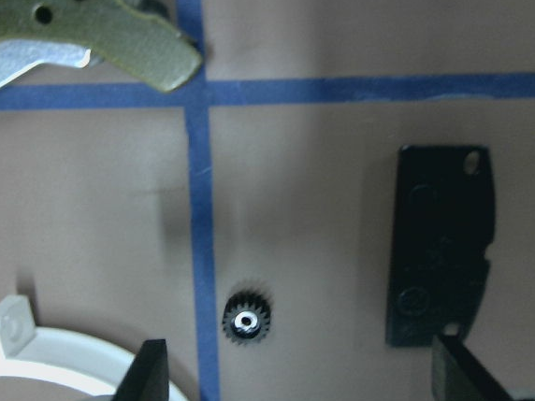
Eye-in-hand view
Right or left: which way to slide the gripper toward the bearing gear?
left
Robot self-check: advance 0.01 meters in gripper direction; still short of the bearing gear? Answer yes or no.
yes
